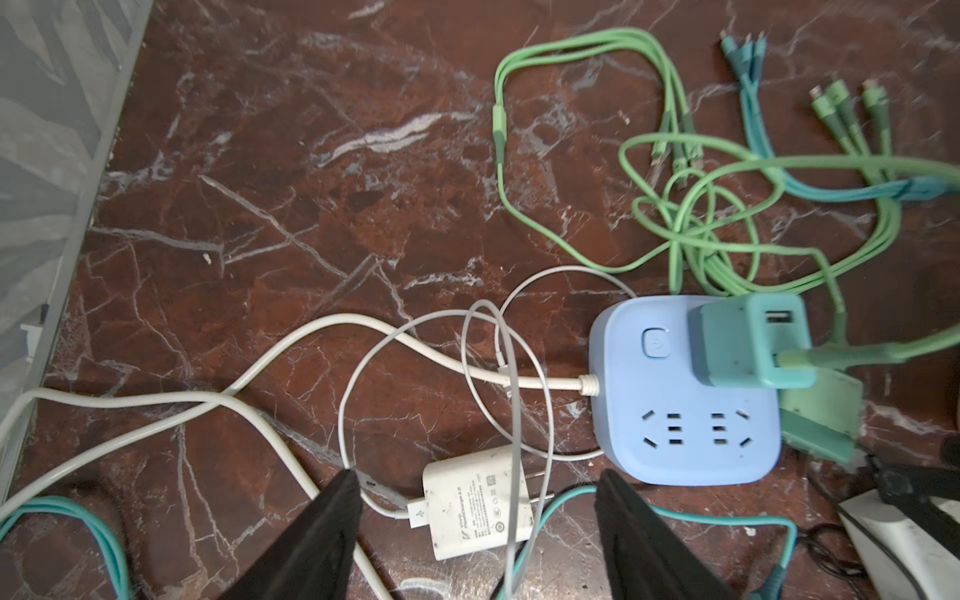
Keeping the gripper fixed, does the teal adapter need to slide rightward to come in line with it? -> No.
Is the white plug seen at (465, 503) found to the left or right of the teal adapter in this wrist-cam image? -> Left.
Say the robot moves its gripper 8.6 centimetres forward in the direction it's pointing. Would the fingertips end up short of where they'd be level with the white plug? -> No.
